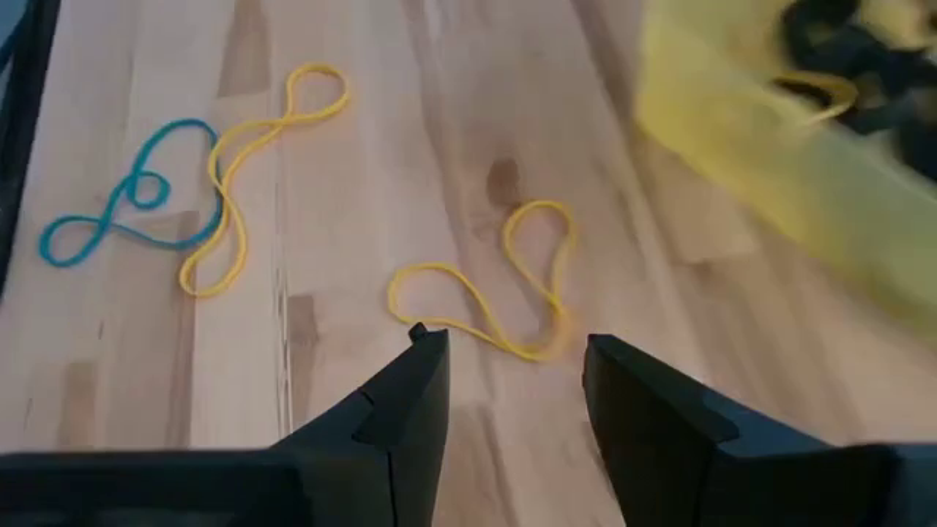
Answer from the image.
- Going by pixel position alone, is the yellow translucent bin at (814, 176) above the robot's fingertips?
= yes
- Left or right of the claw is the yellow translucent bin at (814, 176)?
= right
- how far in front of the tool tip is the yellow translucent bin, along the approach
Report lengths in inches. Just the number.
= 3.6
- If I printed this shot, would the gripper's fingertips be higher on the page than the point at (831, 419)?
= yes
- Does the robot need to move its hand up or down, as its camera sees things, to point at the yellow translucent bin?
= up
